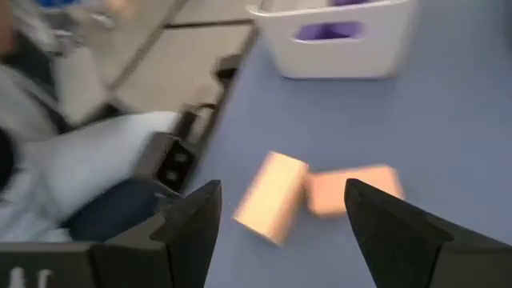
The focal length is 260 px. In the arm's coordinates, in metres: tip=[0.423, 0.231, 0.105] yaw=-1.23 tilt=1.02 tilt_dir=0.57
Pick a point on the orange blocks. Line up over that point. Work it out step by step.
Orange blocks: at (272, 199)
Going straight down, the gripper lands at: (317, 246)
Gap right in the picture ≈ -0.024 m
Gap up in the picture ≈ 0.026 m
Picture right, in the arm's axes = (cos(yaw), sin(yaw)) = (cos(-1.23), sin(-1.23)) = (0.334, -0.942)
Picture up, in the arm's axes = (-sin(yaw), cos(yaw)) = (0.942, 0.334)
Move = gap right · picture right + gap up · picture up = -0.024 · (0.334, -0.942) + 0.026 · (0.942, 0.334) = (0.016, 0.031) m
Target = tip + move = (0.423, 0.231) + (0.016, 0.031) = (0.439, 0.262) m
Distance to move = √(0.016² + 0.031²) = 0.035 m
Already lined up (within 0.02 m)? 0.035 ≥ 0.02, so no
